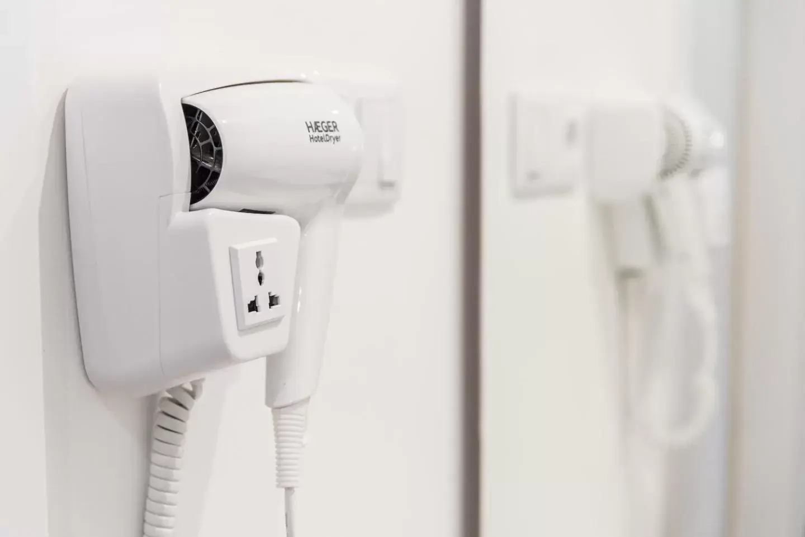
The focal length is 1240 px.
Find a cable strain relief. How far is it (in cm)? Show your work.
Pixel: (290, 442)
Edge pixels: (287, 488), (292, 404)
Apparent size = sqrt((292 - 287)^2 + (488 - 404)^2) = 84 px
Physical size: about 4.9 cm
Depth = focal length * physical size / apparent size = 1240 * 4.9 / 84 = 72.3 cm
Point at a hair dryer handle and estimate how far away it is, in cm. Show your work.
Pixel: (307, 312)
Edge pixels: (285, 405), (333, 200)
Apparent size = sqrt((333 - 285)^2 + (405 - 200)^2) = 211 px
Physical size: about 12.3 cm
Depth = focal length * physical size / apparent size = 1240 * 12.3 / 211 = 72.3 cm
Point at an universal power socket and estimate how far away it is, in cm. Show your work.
Pixel: (263, 280)
Edge pixels: (254, 326), (269, 238)
Apparent size = sqrt((269 - 254)^2 + (326 - 238)^2) = 89 px
Physical size: about 4.7 cm
Depth = focal length * physical size / apparent size = 1240 * 4.7 / 89 = 65.5 cm
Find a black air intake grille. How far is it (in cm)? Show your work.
Pixel: (203, 152)
Edge pixels: (199, 109), (205, 196)
Apparent size = sqrt((205 - 199)^2 + (196 - 109)^2) = 87 px
Physical size: about 4.5 cm
Depth = focal length * physical size / apparent size = 1240 * 4.5 / 87 = 64.1 cm
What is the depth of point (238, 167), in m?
0.638
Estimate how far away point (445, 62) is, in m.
0.919
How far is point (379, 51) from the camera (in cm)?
84.3
